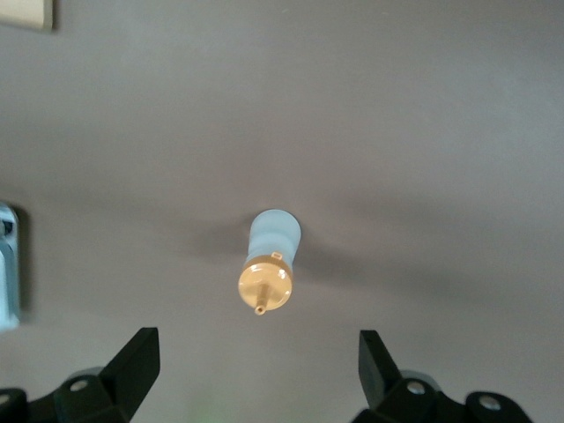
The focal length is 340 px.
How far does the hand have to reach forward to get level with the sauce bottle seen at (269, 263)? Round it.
Counting only the direction the gripper points, the sauce bottle seen at (269, 263) is ahead of the jaw tips by 18 cm.
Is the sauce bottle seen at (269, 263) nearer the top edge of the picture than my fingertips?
Yes.
